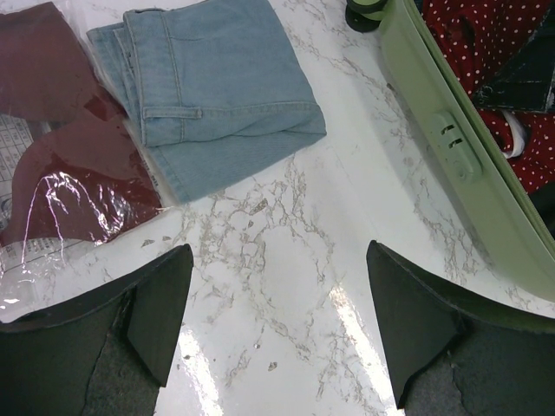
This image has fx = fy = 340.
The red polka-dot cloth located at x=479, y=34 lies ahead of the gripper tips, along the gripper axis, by 11 in.
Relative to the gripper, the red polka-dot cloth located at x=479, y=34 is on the right.
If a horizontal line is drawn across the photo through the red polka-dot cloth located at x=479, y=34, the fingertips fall below it.
